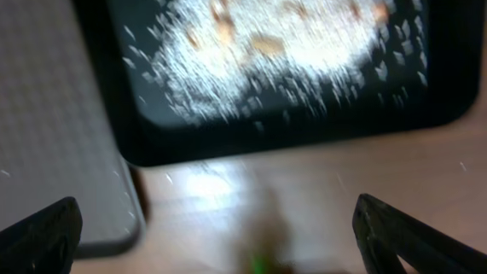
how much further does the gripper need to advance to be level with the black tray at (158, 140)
161 millimetres
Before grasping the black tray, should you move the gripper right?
no
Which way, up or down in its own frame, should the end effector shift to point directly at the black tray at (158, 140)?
down
